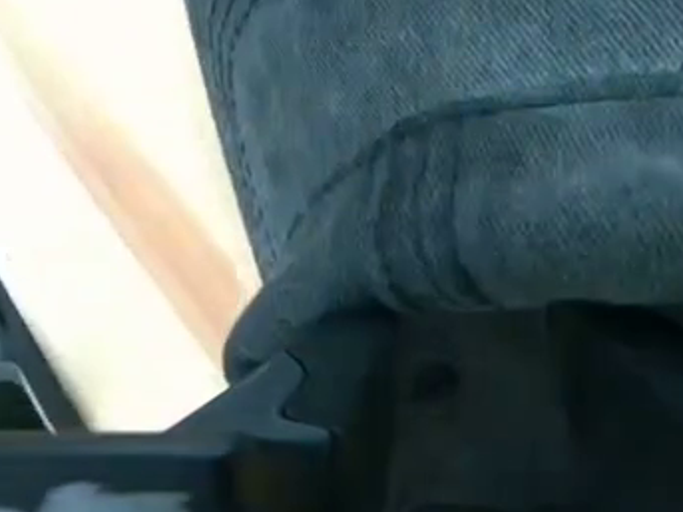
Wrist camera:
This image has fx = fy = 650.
Question: Hey, the gripper's getting a bit close to the cloth at [630, 52] — which way should it scoot sideways to back off?
Answer: Left

Question: Which horizontal direction must the crown at [586, 150] itself travel to be centred in the picture?
Answer: Left

Question: As seen in the frame, should the cloth at [630, 52] be carried up or down to reach the crown at [586, 150]?
Answer: Down

